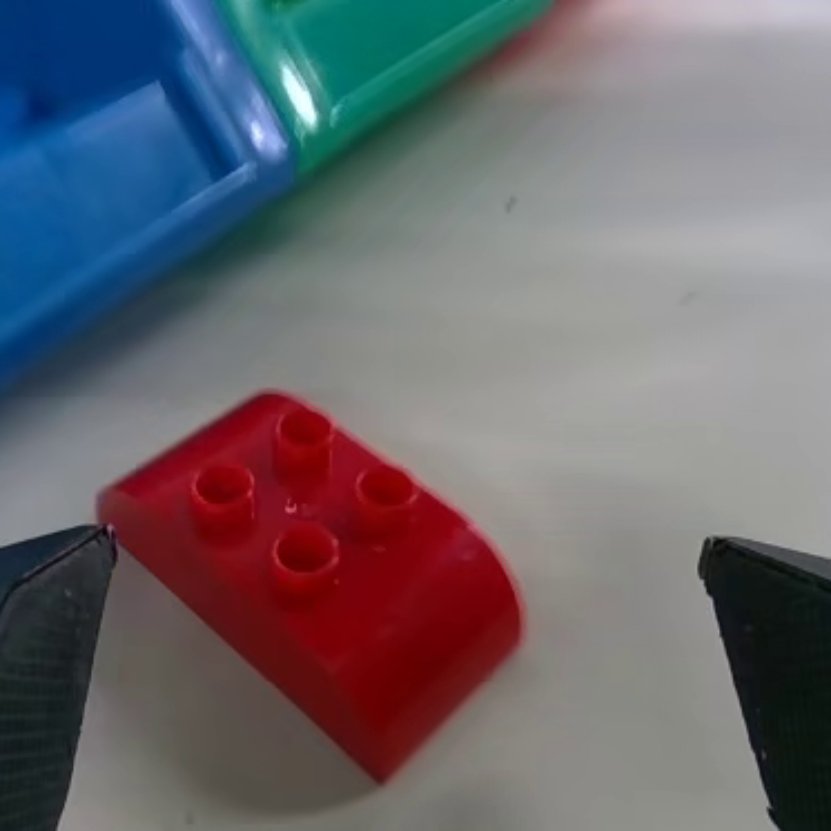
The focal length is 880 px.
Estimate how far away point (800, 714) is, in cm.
8.0
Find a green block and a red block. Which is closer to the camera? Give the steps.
Green block: pixel (346, 45), depth ≈ 18.1 cm
Red block: pixel (357, 591), depth ≈ 11.7 cm
Compare the depths: 11.7 < 18.1
Closer to the camera: red block
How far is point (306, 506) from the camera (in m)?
0.124
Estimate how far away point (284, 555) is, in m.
0.117
